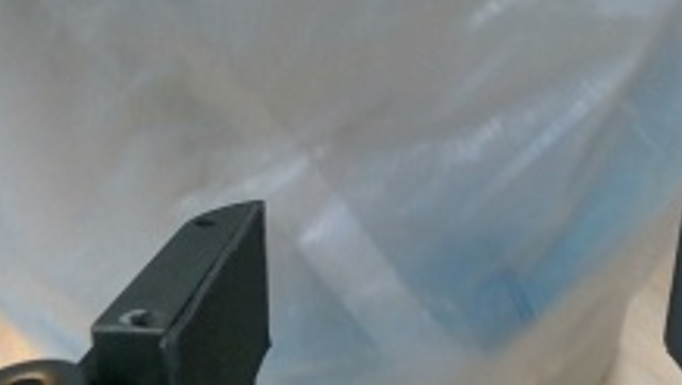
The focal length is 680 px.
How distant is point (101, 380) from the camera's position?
6.9 centimetres

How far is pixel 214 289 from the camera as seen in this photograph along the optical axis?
3.13 inches

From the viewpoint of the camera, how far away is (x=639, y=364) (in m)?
0.276

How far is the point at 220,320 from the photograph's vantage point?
0.082 m

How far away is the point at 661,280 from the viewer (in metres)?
0.303

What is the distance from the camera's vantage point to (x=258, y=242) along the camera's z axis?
9.8 centimetres
